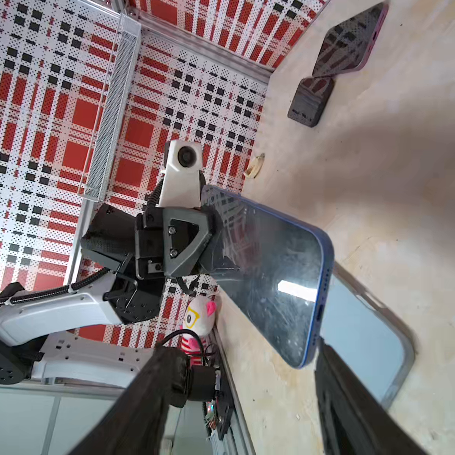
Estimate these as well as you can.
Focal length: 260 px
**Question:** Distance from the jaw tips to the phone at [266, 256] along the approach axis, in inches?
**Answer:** 2.5 in

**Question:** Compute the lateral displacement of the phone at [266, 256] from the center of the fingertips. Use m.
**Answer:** 0.016 m right

